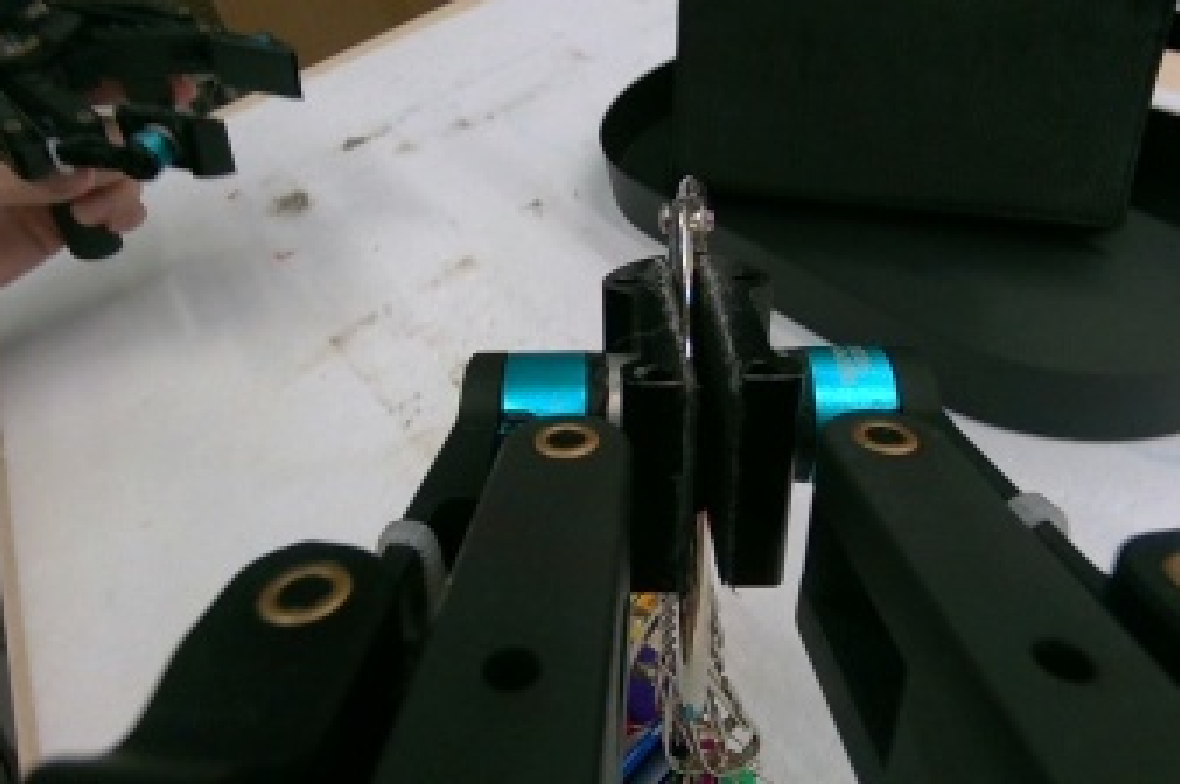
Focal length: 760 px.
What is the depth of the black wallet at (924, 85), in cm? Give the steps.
True size ≈ 18.2 cm
Endpoints: (677, 85), (1153, 85)
Size in pixels = 1153 − 677 = 476 px
Distance = focal length × true size / size in pixels = 760 × 18.2 / 476 = 29.1 cm
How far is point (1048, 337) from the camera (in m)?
0.259
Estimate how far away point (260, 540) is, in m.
0.264
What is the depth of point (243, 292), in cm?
38.1
